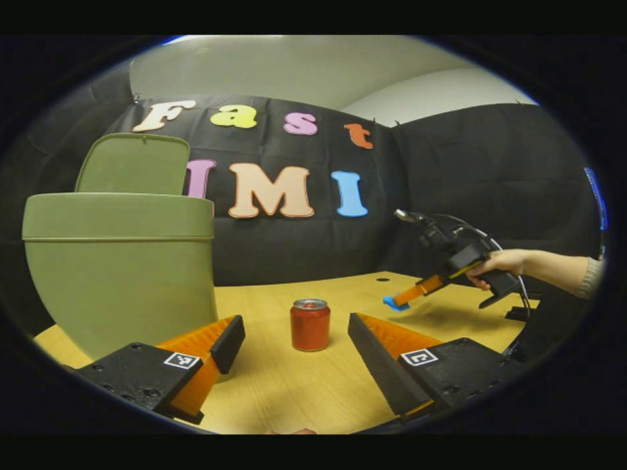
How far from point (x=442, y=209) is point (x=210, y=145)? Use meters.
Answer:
1.103 meters
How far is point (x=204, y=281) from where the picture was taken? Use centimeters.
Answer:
16.2 centimeters
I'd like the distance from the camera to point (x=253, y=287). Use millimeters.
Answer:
727 millimeters
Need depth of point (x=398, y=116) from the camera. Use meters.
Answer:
1.427 meters
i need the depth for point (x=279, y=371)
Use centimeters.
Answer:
21.9 centimeters
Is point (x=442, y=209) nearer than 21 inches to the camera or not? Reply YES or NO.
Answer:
NO
